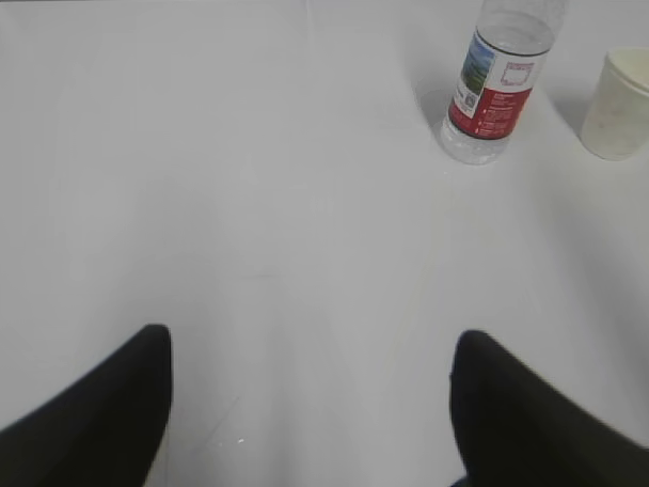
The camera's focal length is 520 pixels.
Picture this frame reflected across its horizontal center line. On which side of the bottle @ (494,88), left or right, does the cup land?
Right

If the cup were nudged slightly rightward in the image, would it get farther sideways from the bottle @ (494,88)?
Yes

